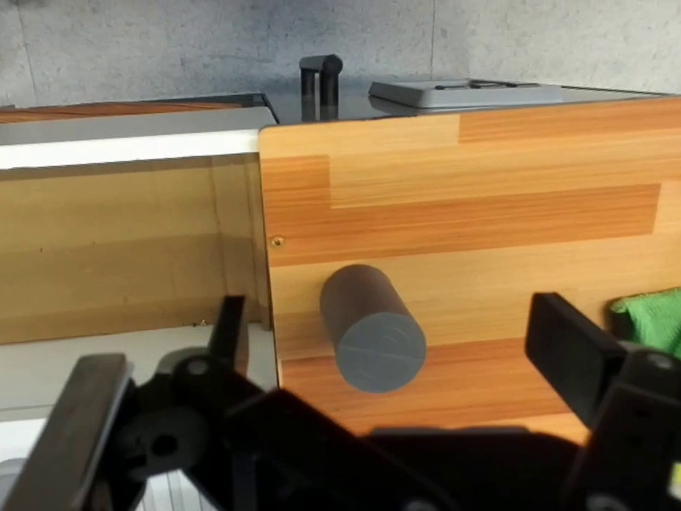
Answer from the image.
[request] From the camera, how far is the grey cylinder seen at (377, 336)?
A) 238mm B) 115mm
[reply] A
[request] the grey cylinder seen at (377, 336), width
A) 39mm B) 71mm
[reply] A
